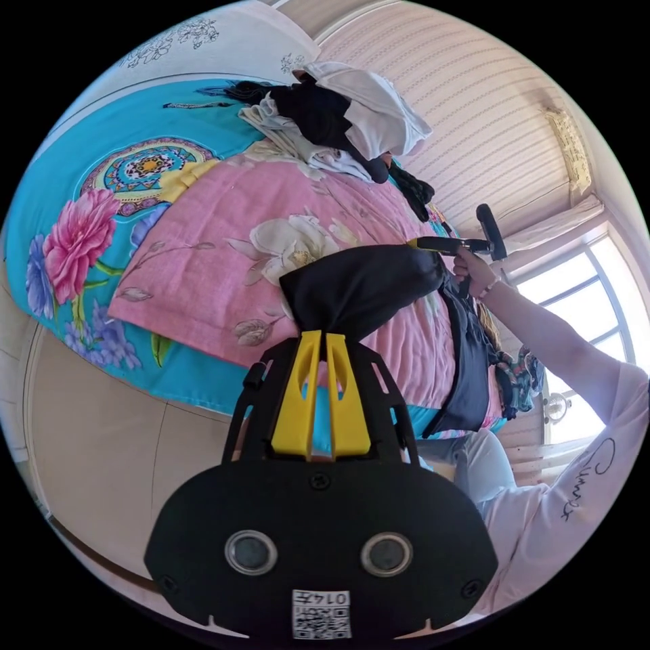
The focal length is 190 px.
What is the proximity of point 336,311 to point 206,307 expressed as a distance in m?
0.121

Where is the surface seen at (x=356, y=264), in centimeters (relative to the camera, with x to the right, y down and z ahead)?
(3.5, -8.4, 22.9)

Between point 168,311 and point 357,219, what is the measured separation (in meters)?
0.305

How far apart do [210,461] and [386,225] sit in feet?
2.832

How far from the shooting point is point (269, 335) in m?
0.160

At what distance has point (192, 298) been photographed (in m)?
0.125

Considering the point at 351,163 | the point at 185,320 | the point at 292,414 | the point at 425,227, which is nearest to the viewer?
the point at 292,414

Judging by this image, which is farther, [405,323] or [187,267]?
[405,323]

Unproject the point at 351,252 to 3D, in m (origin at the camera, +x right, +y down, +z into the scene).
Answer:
(0.029, -0.100, 0.229)

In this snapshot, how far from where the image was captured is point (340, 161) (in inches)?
12.45

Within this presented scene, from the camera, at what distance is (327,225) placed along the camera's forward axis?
0.747 feet

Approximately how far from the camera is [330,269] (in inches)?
7.82

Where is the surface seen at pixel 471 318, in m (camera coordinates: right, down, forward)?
(0.545, -0.050, 0.609)

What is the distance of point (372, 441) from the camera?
2.45 inches

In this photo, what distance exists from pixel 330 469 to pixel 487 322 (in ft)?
3.933

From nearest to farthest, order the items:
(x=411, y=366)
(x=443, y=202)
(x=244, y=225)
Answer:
(x=244, y=225) < (x=411, y=366) < (x=443, y=202)

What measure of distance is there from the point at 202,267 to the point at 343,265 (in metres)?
0.148

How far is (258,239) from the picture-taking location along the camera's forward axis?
16.7cm

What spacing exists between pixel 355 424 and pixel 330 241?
0.211m

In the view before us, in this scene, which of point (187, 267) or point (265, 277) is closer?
point (187, 267)

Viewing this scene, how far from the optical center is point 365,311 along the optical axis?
22.0cm

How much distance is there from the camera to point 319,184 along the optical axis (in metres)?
0.267
